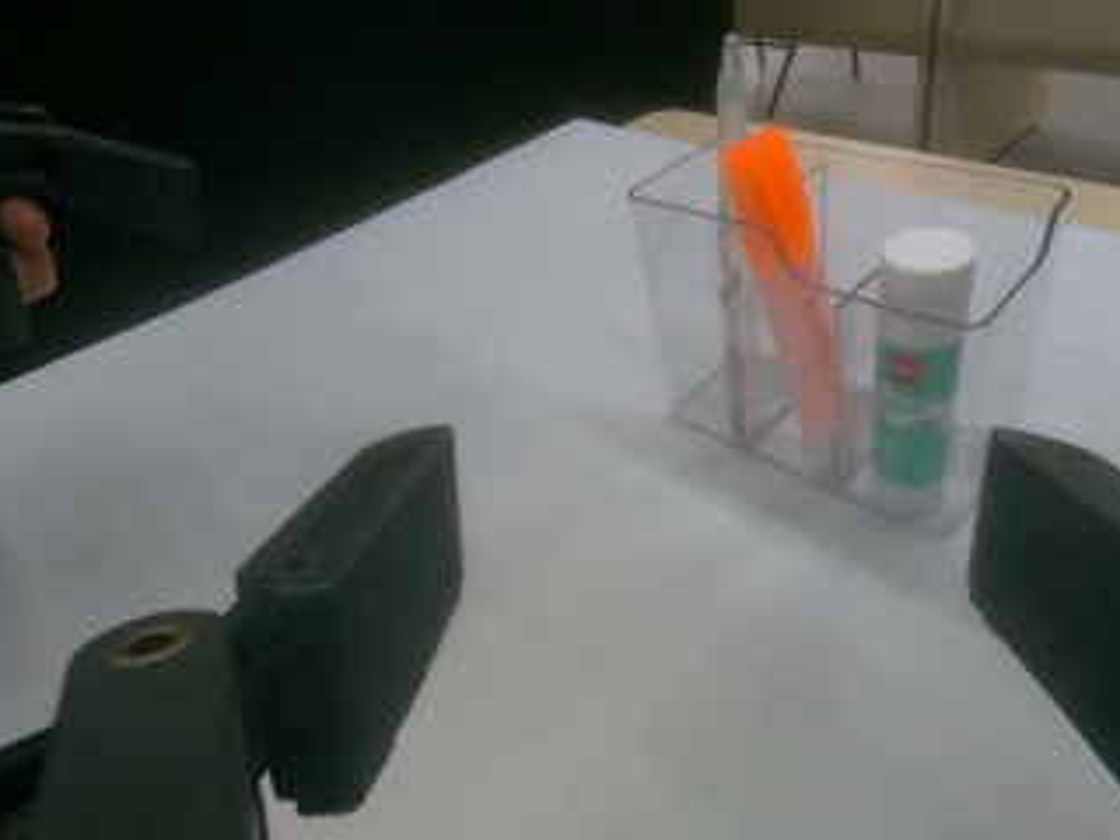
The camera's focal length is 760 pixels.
what is distance between the orange highlighter at [757, 162] and the organizer at [876, 201]
A rough figure will do.
=> 57 millimetres
how long is the orange highlighter at [757, 162] actually, not in the image
A rough figure will do.
=> 101 millimetres
